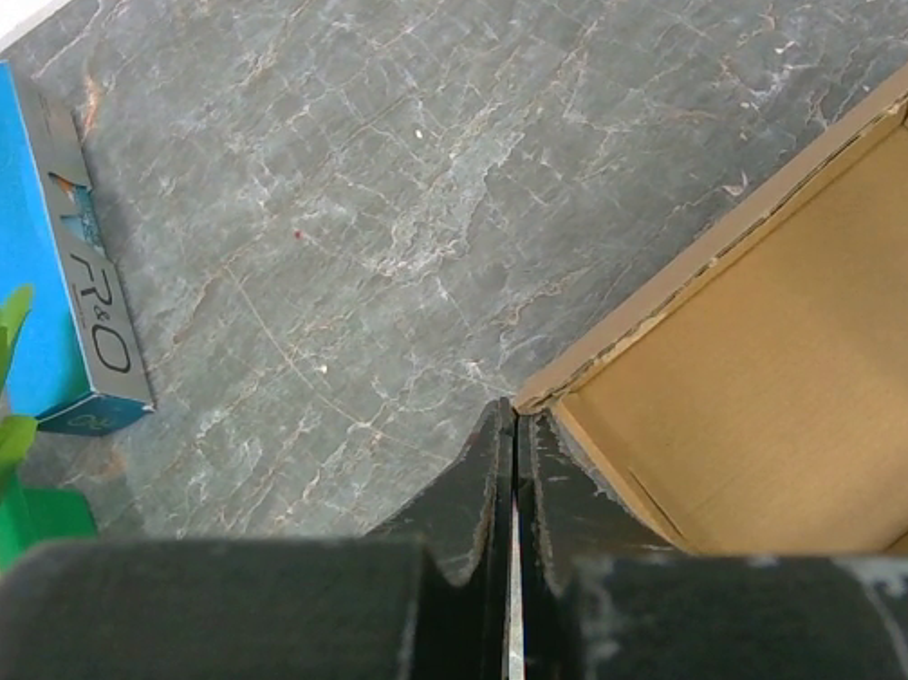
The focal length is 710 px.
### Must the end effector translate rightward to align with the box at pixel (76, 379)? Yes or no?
No

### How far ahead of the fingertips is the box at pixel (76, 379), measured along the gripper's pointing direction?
10.4 cm

